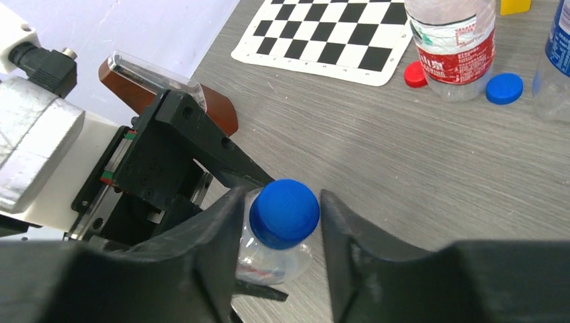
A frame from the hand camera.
(1) In terms of distance to the camera, which is greater: the blue cap at pixel x=286, y=212 or the red cap at pixel x=414, y=77?
Solution: the red cap
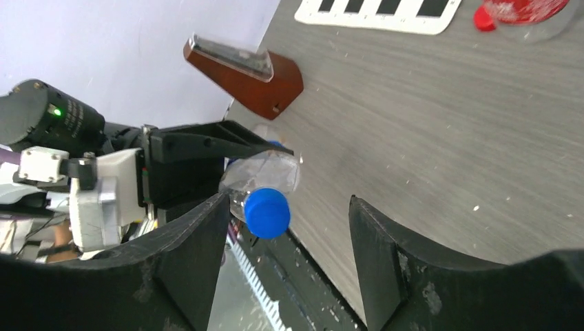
(2) In terms of distance to the camera, which is greater: the blue cap at pixel x=266, y=208 or the bottle at pixel x=260, y=179?
Solution: the bottle
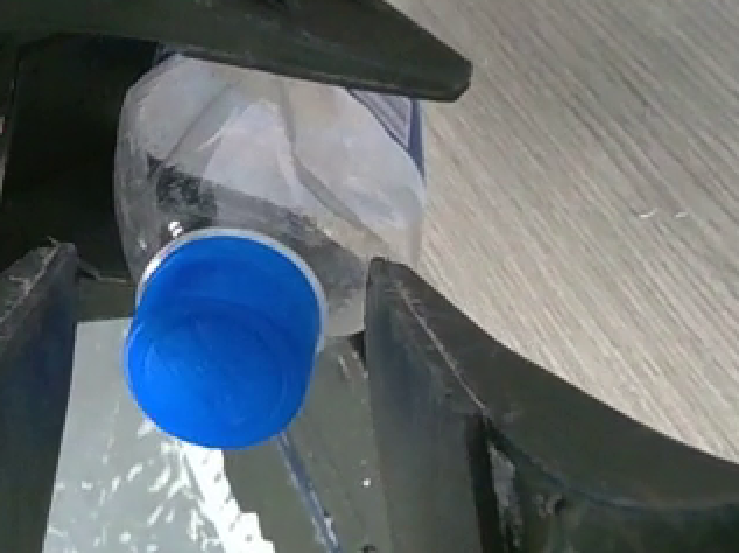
(3) In terms of distance to the camera, which is greater: the blue cap or the bottle?
Solution: the bottle
